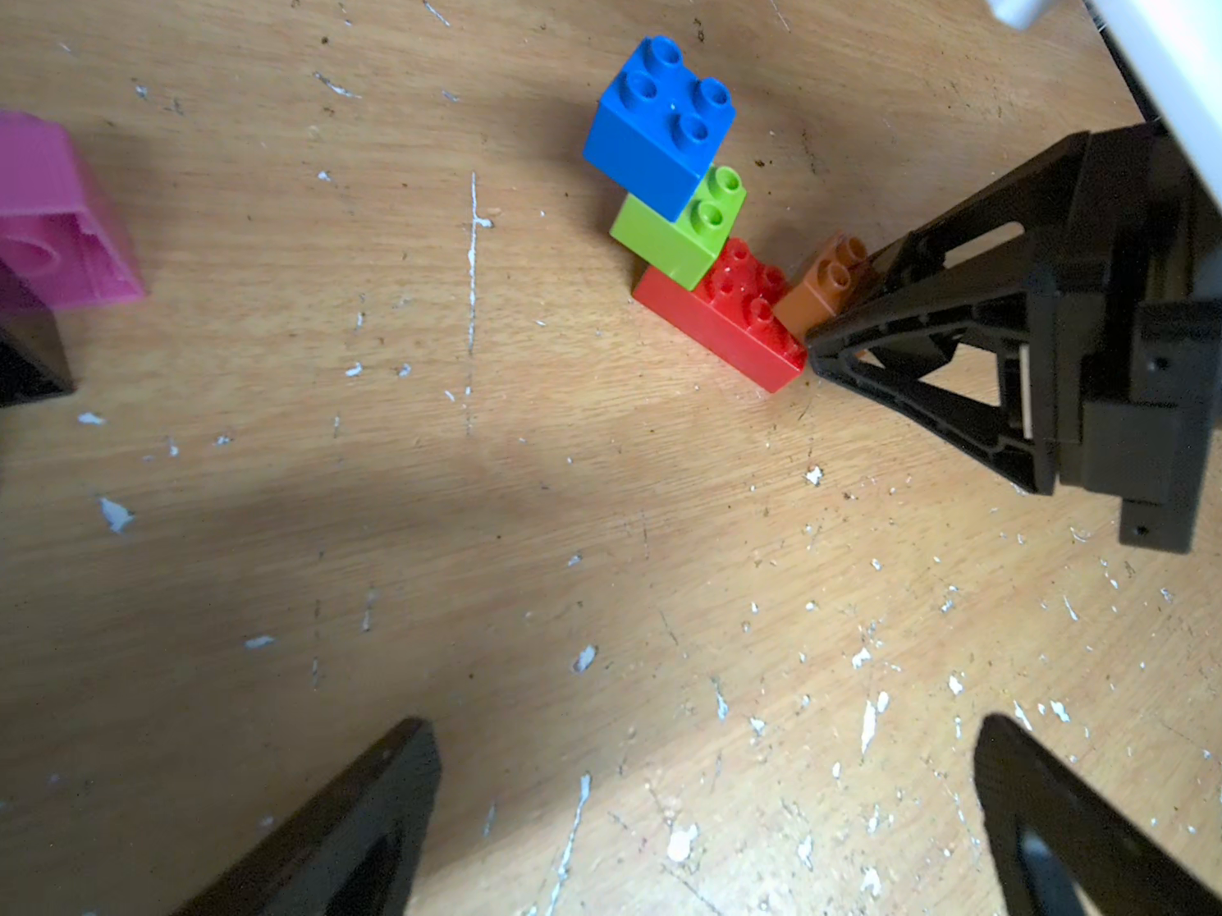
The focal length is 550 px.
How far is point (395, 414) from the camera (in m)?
0.150
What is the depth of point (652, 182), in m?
0.154
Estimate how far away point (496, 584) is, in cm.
14.9
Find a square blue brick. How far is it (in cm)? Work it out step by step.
Pixel: (666, 117)
Edges: (620, 184), (697, 78)
Apparent span = sqrt((697 - 620)**2 + (184 - 78)**2) = 131 px
Physical span ~ 3.7 cm
Distance from the camera = focal length * physical span / apparent span = 550 * 3.7 / 131 = 15.5 cm
